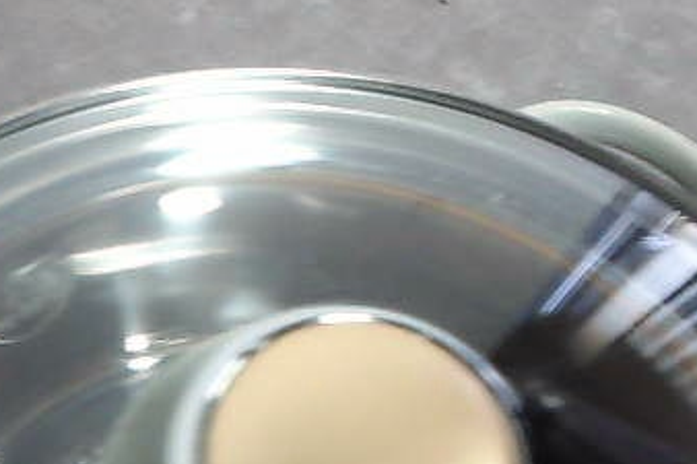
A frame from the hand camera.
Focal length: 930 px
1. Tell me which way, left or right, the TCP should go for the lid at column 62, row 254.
That's left.
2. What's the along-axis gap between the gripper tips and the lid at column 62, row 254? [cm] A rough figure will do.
About 8 cm.
